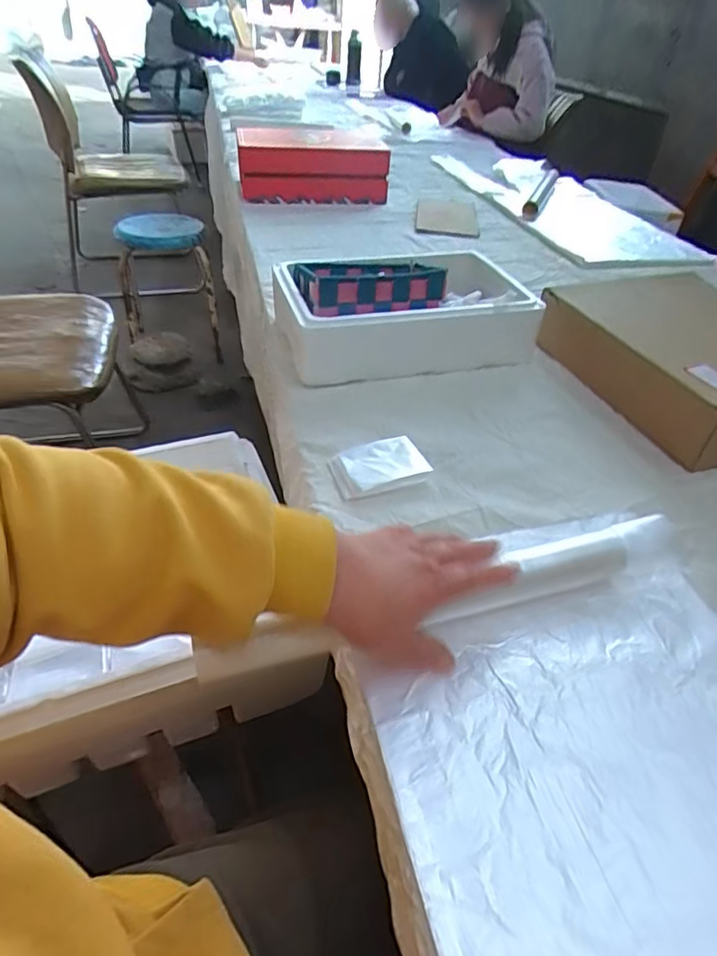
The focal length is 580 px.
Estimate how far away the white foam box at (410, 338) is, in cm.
77.5
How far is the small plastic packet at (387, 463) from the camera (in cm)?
59.7
